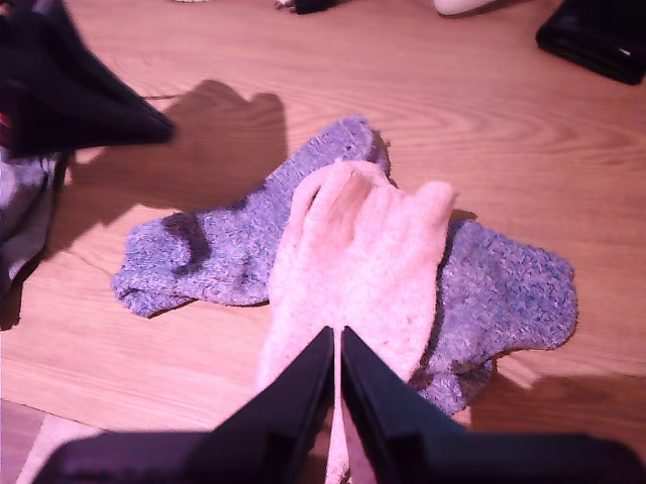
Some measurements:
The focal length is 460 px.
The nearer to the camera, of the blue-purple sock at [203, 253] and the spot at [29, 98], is the spot at [29, 98].
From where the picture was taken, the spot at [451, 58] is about 41 cm away.
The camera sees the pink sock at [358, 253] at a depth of 29 cm.
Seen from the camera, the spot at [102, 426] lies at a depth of 31 cm.
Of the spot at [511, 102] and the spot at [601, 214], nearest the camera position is the spot at [601, 214].
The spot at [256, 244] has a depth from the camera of 34 cm.
